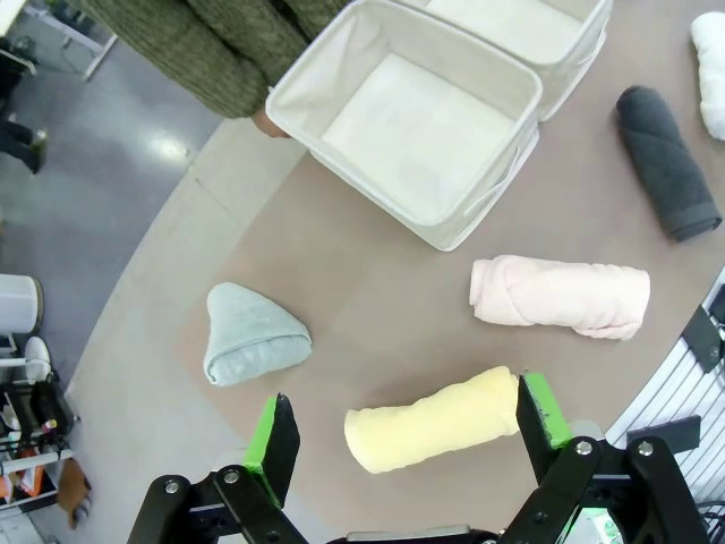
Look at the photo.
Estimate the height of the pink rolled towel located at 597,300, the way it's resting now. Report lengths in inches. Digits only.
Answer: 3.2
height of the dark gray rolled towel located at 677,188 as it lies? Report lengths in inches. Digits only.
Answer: 3.0
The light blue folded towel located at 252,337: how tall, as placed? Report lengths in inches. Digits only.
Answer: 7.8
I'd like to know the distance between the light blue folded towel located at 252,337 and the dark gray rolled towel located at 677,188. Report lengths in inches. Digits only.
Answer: 21.6
